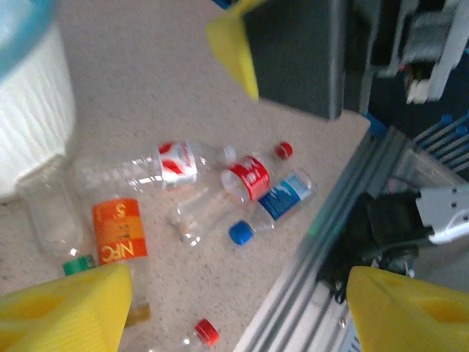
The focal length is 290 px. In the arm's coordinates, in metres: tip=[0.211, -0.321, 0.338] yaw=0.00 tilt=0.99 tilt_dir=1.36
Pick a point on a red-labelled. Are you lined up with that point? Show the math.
Red-labelled: pixel (249, 176)
Spot straight below the gripper: (164, 314)
Offset right in the image ≈ 0.097 m
Offset up in the image ≈ 0.184 m
Image right, in the arm's axes = (cos(yaw), sin(yaw)) = (cos(0.00), sin(0.00)) = (1.000, 0.000)
Image up, in the arm's axes = (-sin(yaw), cos(yaw)) = (0.000, 1.000)
Move = offset right × image right + offset up × image up = 0.097 × (1.000, 0.000) + 0.184 × (0.000, 1.000) = (0.097, 0.184) m
Goal = tip + move = (0.211, -0.321) + (0.097, 0.184) = (0.308, -0.137) m
Distance to move = √(0.097² + 0.184²) = 0.208 m
Lined up (within 0.02 m)? 0.208 ≥ 0.02, so no
